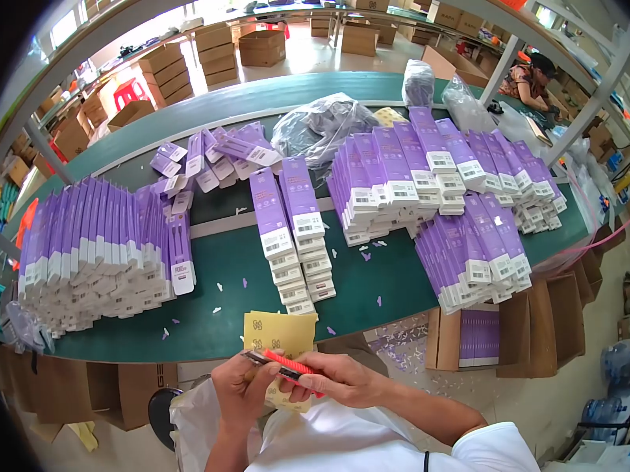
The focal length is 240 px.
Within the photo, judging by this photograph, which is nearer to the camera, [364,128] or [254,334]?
[254,334]

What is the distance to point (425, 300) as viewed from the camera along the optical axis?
48.9 centimetres

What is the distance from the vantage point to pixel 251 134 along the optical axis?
655 millimetres

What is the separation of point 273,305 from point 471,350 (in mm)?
1123

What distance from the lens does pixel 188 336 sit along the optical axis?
0.456m

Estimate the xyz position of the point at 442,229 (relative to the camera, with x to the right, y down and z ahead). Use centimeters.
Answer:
(26.3, -1.6, 44.9)

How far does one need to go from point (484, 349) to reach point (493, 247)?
3.319ft

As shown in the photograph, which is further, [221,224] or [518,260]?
[221,224]

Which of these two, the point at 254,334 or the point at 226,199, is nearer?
the point at 254,334

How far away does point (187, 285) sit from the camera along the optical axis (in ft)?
1.561

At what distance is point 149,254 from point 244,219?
252 millimetres

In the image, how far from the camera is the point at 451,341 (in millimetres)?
820

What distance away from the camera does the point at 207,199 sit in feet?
1.982

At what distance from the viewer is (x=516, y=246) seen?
14.93 inches

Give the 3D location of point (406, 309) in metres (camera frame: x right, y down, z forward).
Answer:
(0.197, 0.159, 0.482)

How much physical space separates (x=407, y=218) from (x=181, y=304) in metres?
0.564

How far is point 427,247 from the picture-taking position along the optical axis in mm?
499

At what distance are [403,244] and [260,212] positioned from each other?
337 mm

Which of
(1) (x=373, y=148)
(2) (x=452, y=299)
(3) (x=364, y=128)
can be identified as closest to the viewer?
(2) (x=452, y=299)

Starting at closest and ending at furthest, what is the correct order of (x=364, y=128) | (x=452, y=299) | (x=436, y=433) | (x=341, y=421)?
(x=436, y=433)
(x=341, y=421)
(x=452, y=299)
(x=364, y=128)

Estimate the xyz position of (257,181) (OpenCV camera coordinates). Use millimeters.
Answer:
(-119, -112, 481)

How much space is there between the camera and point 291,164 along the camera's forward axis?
1.653ft

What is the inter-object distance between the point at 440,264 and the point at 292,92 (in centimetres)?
82.8
